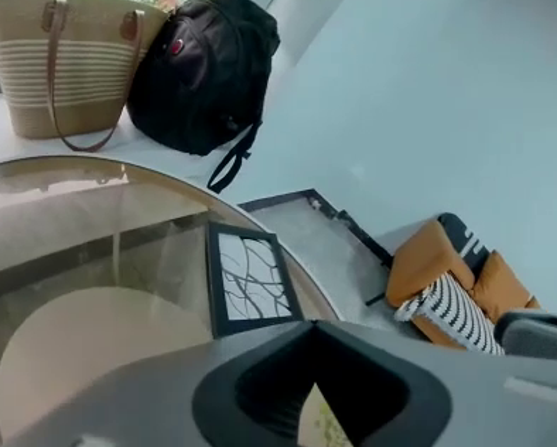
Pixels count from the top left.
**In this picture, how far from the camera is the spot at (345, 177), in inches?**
58.8 inches

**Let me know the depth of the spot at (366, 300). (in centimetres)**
118.2 centimetres

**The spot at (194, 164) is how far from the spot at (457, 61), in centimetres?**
161.0 centimetres

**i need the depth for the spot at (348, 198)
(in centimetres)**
154.2 centimetres

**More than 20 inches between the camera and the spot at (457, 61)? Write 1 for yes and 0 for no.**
1

